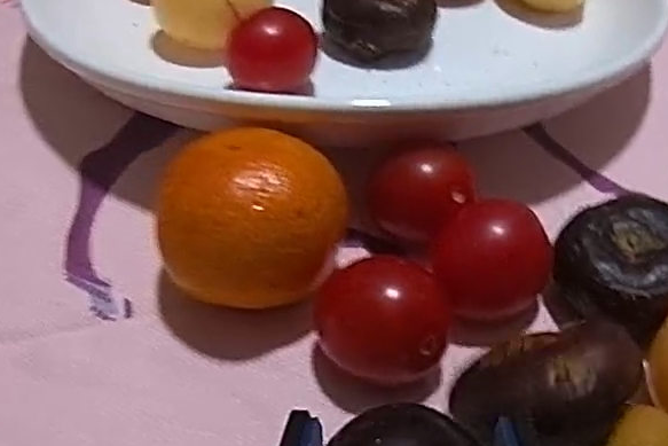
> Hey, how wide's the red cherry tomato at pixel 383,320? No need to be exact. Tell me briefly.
About 3 cm across.
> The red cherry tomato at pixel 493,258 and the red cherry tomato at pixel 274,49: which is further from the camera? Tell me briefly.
Probably the red cherry tomato at pixel 274,49.
